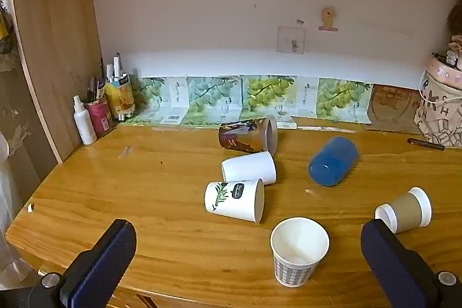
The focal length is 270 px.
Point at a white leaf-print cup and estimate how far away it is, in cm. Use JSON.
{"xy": [235, 200], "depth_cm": 39.5}
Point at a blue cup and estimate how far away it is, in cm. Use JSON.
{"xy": [333, 161], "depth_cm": 47.0}
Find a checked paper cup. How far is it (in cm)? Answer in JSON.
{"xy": [299, 250], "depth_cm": 32.3}
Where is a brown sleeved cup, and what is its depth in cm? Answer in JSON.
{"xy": [405, 211], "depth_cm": 35.8}
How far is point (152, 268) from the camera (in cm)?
35.0
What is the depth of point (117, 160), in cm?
56.1
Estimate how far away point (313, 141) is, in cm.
61.3
